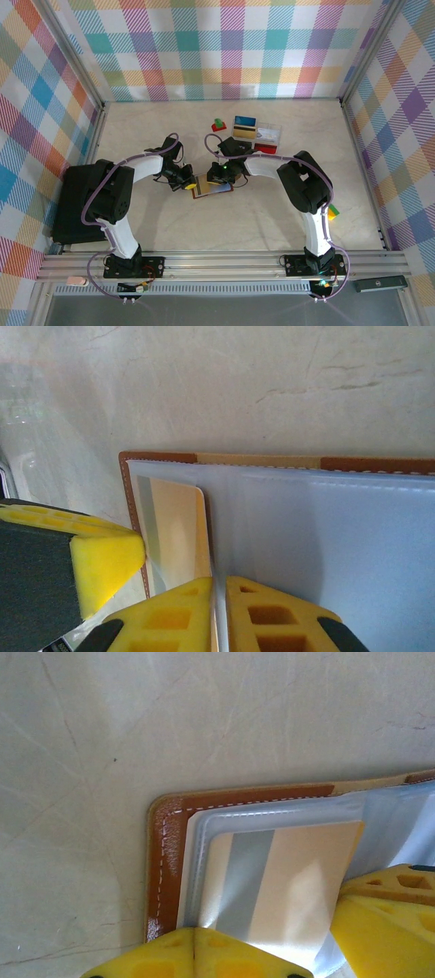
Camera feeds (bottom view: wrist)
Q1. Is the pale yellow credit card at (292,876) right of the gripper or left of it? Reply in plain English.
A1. The pale yellow credit card at (292,876) is positioned to the gripper's right.

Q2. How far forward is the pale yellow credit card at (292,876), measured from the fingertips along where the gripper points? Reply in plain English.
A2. Moving straight along its axis, the tool tip reaches the level of the pale yellow credit card at (292,876) after 0.009 m.

